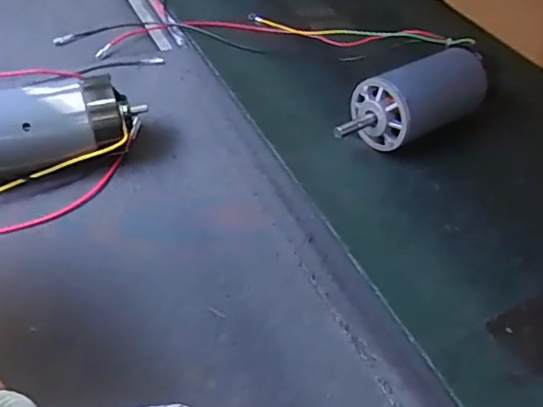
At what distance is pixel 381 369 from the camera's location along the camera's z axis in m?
0.379

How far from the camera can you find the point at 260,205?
491 mm

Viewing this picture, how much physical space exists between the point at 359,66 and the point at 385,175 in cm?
19.1

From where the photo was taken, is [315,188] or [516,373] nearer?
[516,373]

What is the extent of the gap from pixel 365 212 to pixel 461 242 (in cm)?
8.8

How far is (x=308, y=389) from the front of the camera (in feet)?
1.197

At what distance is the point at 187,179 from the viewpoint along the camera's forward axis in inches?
20.20

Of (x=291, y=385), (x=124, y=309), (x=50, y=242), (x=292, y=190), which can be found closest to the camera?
(x=291, y=385)

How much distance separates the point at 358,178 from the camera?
1.723ft

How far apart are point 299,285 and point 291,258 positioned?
2.8cm

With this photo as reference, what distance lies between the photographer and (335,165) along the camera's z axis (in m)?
0.540

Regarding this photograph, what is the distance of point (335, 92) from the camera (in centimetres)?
62.9

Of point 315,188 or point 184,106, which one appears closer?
point 315,188

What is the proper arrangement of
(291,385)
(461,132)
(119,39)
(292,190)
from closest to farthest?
(291,385) < (292,190) < (461,132) < (119,39)

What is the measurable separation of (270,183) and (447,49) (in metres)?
0.254

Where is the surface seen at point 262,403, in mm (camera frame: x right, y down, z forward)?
(-6, 131, 358)

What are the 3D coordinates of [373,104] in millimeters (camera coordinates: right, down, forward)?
(101, -98, 536)

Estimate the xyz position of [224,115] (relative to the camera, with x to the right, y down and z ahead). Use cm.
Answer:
(-5.0, -9.3, 57.6)

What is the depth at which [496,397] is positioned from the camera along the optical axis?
14.62 inches

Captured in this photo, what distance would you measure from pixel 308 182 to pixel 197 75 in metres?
0.213

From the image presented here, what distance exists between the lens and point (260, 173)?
0.518 m

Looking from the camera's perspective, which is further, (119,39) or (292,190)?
(119,39)

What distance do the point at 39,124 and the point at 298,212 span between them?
234 millimetres
